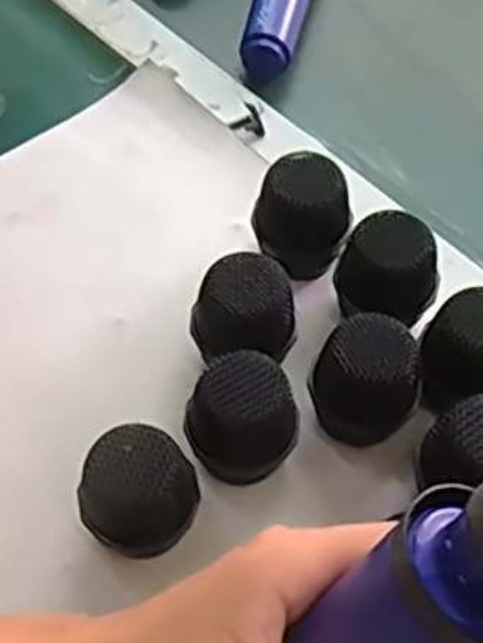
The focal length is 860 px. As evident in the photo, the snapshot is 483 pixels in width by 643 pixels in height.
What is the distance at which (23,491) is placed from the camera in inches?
15.32

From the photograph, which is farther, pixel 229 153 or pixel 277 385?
pixel 229 153

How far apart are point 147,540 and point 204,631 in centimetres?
9.7

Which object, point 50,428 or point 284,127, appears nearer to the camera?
point 50,428

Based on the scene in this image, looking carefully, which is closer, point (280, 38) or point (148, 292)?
point (148, 292)

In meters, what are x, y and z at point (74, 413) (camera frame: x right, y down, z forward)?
(-0.080, 0.044, 0.409)

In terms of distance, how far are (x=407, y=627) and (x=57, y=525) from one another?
199 mm

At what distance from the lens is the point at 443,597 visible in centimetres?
21.0

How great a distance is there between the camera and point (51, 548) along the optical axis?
37.0cm

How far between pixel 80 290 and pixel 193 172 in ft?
0.311

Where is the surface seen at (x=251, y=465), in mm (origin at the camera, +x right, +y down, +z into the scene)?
(4, 60, 358)

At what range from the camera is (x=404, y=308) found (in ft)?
1.300

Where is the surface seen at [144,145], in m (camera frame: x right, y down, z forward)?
(-0.055, -0.100, 0.497)

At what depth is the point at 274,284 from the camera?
0.379 metres

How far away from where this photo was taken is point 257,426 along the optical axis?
13.74 inches

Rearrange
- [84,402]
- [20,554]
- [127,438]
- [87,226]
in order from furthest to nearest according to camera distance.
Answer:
[87,226] > [84,402] > [20,554] > [127,438]

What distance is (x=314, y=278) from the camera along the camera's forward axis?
0.445 metres

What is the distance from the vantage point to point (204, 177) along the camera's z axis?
1.585ft

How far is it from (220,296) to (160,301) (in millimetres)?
72

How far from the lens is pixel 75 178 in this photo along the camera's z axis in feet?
1.596

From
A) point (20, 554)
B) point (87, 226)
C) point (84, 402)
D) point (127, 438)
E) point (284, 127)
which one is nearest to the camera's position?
point (127, 438)

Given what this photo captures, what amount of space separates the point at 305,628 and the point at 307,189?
219 mm

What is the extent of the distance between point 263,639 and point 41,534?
6.27 inches
